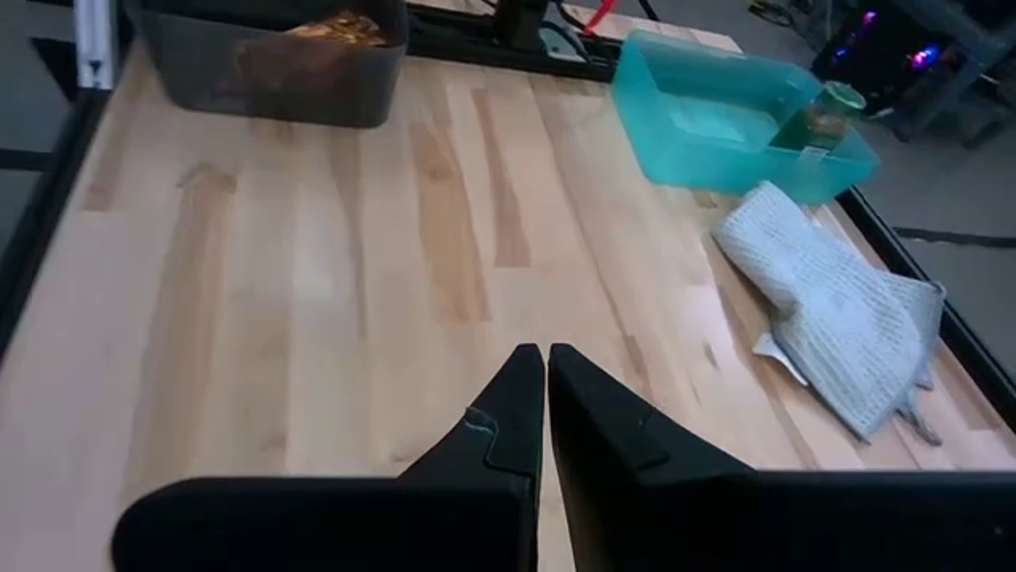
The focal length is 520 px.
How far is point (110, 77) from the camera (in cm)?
40.6
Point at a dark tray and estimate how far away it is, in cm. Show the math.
Pixel: (237, 72)
Opposite edges: (154, 64), (399, 64)
Size in the image = 399 − 154 = 245 px
Real size ≈ 18.1 cm
Distance from the camera = focal length × real size / size in the image = 520 × 18.1 / 245 = 38.4 cm
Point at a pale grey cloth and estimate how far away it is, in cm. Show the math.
Pixel: (834, 310)
Opposite edges: (741, 203), (924, 386)
Size in the image = √((924 − 741)² + (386 − 203)²) = 259 px
Real size ≈ 22.3 cm
Distance from the camera = focal length × real size / size in the image = 520 × 22.3 / 259 = 44.8 cm
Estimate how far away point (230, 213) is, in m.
0.367
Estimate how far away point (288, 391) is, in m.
0.302
